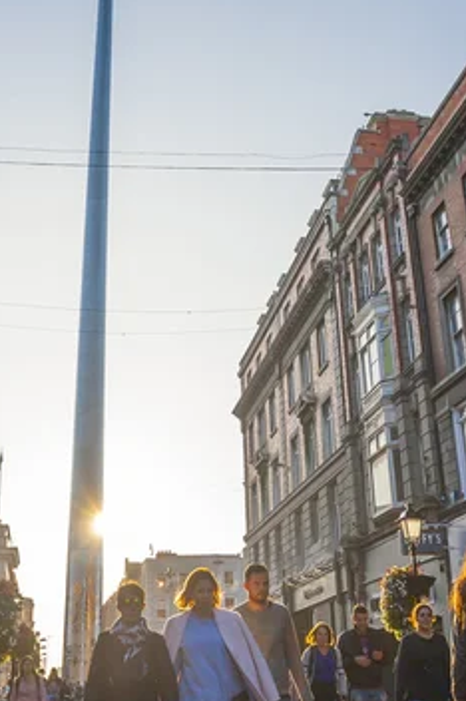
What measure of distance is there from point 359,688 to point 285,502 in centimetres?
3335

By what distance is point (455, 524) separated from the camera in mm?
26066

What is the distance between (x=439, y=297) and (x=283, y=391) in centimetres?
1899

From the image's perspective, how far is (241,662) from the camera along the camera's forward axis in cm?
622

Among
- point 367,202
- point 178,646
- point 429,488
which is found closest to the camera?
point 178,646

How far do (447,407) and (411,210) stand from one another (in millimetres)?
6604

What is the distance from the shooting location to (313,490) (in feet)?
131

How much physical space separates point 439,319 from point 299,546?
17648 millimetres

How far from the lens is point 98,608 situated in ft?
99.8

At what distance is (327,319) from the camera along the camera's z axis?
38.9m

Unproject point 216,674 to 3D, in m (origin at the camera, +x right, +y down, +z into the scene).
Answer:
(-0.10, 1.98, 6.18)

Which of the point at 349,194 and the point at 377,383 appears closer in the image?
the point at 377,383

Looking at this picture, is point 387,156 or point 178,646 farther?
point 387,156

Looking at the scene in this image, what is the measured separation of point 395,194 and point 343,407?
8.62 m

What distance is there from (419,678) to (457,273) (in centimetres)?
1831

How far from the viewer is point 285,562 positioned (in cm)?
4450

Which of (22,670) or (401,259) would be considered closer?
(22,670)

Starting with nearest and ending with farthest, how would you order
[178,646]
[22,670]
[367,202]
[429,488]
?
1. [178,646]
2. [22,670]
3. [429,488]
4. [367,202]

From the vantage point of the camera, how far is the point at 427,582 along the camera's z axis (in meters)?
23.9

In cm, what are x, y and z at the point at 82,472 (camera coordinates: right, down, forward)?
(-384, 310, 2518)

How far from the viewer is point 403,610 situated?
24050mm

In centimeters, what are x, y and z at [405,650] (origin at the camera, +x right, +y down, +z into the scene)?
(175, 302, 1011)

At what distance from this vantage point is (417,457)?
29400mm
